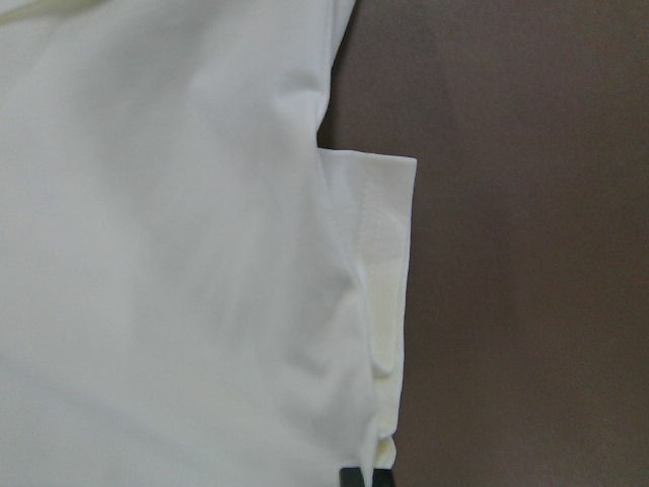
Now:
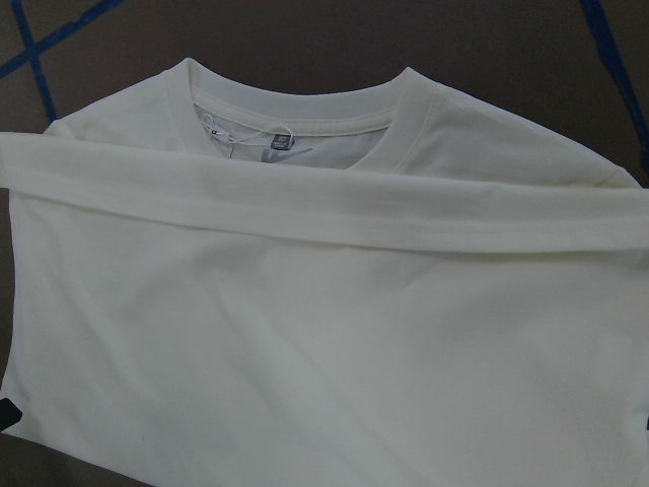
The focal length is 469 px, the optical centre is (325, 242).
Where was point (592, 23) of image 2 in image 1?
out of view
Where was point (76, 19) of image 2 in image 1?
out of view
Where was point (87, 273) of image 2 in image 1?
out of view
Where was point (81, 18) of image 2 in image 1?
out of view
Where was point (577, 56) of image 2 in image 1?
out of view
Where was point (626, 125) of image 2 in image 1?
out of view
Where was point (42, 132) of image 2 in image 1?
out of view
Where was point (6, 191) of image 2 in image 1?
out of view
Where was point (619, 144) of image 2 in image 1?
out of view
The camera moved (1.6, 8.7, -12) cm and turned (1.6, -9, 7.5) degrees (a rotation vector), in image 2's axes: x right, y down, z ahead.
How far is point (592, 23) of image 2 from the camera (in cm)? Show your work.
Same point in image 1: out of view, so can't triangulate
Depth ≈ 27.0 cm
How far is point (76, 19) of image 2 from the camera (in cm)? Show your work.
Same point in image 1: out of view, so can't triangulate
Depth ≈ 37.3 cm
